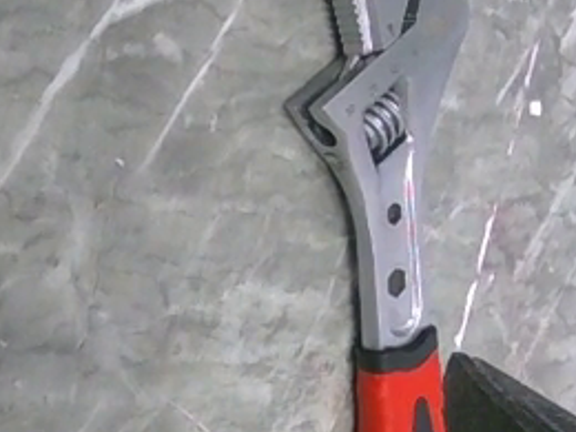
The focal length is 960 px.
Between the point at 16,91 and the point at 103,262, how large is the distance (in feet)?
0.150

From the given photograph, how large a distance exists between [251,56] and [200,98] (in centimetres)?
2.0

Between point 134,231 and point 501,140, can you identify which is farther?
point 501,140

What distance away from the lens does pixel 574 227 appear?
0.366 m

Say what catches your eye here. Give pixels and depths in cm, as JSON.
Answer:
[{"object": "wrench", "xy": [384, 198], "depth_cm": 27.6}]

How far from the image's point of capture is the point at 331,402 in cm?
28.6

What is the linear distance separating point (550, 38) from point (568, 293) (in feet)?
0.316

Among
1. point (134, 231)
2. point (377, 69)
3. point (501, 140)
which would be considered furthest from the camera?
point (501, 140)

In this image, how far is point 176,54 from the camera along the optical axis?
0.234 metres

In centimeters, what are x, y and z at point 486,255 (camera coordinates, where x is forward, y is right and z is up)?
(33.1, 6.7, -1.4)

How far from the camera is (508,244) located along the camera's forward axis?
339 mm

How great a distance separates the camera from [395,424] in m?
0.285

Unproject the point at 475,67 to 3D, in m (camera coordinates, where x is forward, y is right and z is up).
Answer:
(0.315, 0.060, 0.047)

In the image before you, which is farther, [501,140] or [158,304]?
[501,140]

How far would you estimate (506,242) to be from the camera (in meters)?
0.338

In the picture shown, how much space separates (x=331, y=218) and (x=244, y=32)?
0.198ft

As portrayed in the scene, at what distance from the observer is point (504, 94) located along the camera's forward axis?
12.92 inches

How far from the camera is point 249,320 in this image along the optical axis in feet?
0.852
